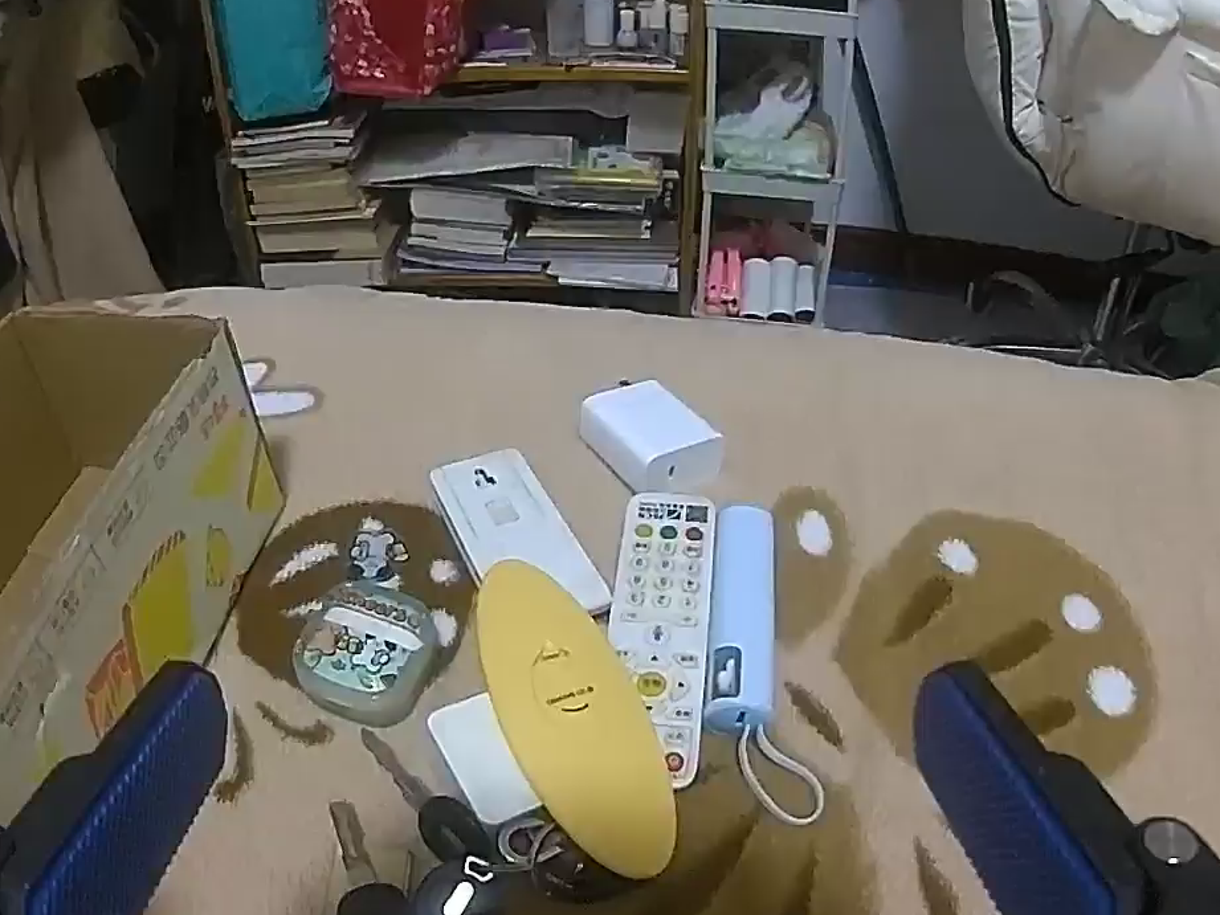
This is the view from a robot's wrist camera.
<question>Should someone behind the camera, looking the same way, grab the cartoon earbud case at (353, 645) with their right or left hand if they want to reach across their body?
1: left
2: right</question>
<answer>2</answer>
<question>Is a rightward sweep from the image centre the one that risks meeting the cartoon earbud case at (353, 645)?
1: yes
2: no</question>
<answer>2</answer>
